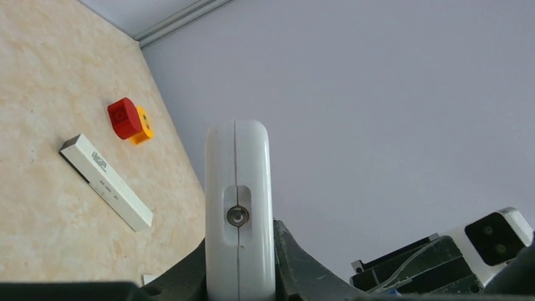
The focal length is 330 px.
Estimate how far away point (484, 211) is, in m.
0.808
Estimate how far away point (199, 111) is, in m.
0.885
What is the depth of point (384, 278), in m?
0.306
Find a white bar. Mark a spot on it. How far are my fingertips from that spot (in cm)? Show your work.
Where the fingertips would meet: at (250, 227), depth ≈ 14.9 cm
White bar: at (106, 182), depth ≈ 41.3 cm
Forward = object depth - fingertip depth = 41.3 - 14.9 = 26.4 cm
Right of the fingertips ≈ -18.0 cm
Down from the fingertips ≈ -2.2 cm
Total distance = √(forward² + right² + down²) = √(26.4² + (-18.0)² + (-2.2)²) = 32.0 cm
